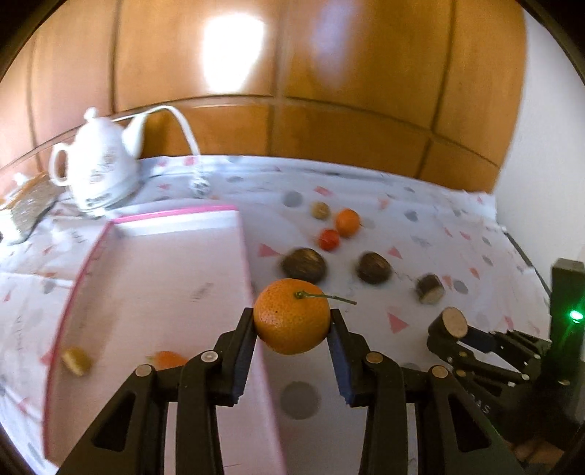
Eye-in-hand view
(1) Need to know the nearer one: the spot at pixel 428,168 or the spot at pixel 182,345. Tell me briefly.
Solution: The spot at pixel 182,345 is closer.
(2) Looking at this photo, is the spot at pixel 294,228 or the spot at pixel 271,400 farther from where the picture was taken? Tell me briefly.
Solution: The spot at pixel 294,228.
(3) Next, the distance between the spot at pixel 428,168 and the spot at pixel 207,97. Tell me briefly.
Solution: They're about 22.2 in apart.
(4) The spot at pixel 165,325 or the spot at pixel 446,382, which one's closer? Tell me briefly.
Solution: Closer: the spot at pixel 446,382
(5) depth of the spot at pixel 207,97
Tell me briefly.
Solution: 13.7 in from the camera.
(6) How far is the spot at pixel 446,382 located from the spot at pixel 182,345? Tell me briefly.
Solution: Straight line: 7.1 in.
(7) Distance between the spot at pixel 271,400 and the spot at pixel 294,228 please
Tell me briefly.
Solution: Looks like 8.7 in.
